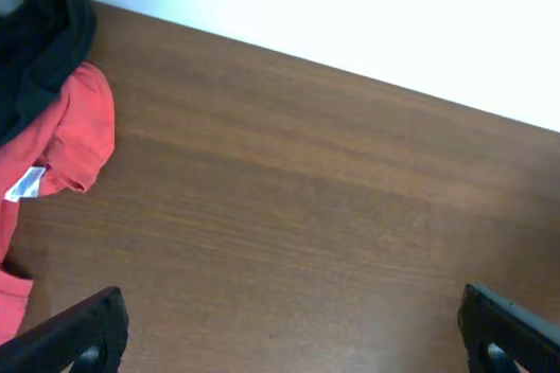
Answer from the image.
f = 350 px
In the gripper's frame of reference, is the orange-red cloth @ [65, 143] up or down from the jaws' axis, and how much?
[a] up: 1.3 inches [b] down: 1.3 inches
[b]
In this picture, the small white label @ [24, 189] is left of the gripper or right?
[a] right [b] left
[b]
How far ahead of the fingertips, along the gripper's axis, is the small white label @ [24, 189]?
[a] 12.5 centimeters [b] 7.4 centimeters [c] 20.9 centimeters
[c]
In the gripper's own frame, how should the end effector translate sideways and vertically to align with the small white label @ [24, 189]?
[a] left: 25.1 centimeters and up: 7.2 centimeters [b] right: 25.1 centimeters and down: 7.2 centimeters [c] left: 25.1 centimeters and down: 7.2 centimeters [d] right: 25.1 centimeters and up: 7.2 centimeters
[c]
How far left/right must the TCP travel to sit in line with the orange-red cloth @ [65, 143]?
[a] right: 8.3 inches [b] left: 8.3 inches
[b]
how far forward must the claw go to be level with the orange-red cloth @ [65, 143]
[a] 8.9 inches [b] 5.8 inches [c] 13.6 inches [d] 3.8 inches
[a]
